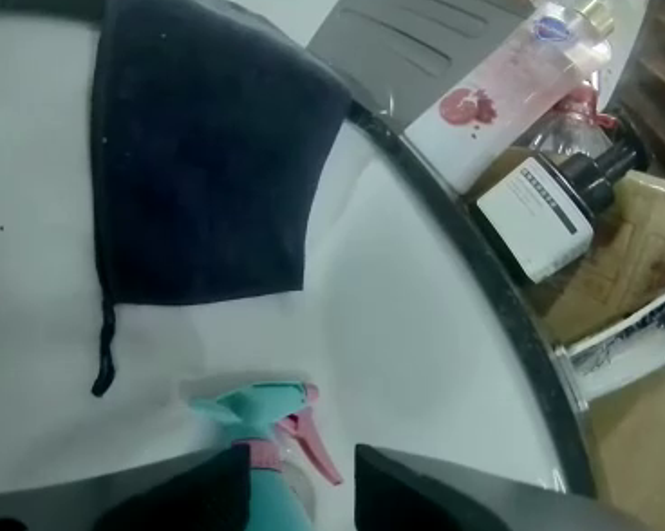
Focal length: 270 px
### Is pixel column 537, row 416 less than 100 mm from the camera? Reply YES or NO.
NO.

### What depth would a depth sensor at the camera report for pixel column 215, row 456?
Approximately 72 mm.

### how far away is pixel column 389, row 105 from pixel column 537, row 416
Approximately 537 mm.

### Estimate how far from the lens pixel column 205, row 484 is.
Approximately 54 mm.

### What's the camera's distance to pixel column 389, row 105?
Approximately 497 mm.

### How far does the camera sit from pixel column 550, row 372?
Approximately 125 mm.

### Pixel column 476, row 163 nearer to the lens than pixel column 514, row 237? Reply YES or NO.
NO.

